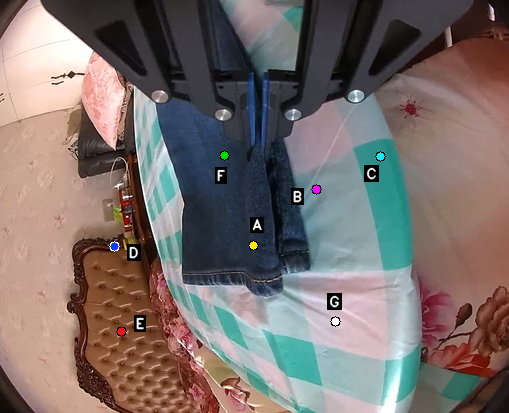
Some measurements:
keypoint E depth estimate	996 mm
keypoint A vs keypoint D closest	keypoint A
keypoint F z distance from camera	163 mm
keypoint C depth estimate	75 mm
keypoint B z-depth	105 mm
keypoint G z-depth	101 mm
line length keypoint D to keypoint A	1471 mm
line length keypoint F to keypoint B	88 mm
